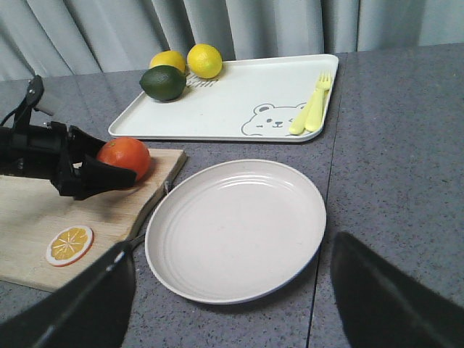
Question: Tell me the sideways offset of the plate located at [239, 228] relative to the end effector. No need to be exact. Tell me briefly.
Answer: Maybe 6 mm to the right.

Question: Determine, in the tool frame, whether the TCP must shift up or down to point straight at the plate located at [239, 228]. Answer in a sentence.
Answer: To aim directly at the plate located at [239, 228], the end effector must shift, in its own frame, down.

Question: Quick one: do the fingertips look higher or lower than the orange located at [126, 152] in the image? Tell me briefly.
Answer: In the image, the fingertips appear lower than the orange located at [126, 152].

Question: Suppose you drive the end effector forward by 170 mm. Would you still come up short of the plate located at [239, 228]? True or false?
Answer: True

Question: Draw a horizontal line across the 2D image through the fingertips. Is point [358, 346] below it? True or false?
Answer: True.

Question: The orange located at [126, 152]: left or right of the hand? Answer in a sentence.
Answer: I'd say left.

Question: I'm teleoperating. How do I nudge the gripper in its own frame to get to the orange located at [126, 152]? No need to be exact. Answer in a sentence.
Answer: It's 139 mm to the left, 76 mm down and 340 mm forward.

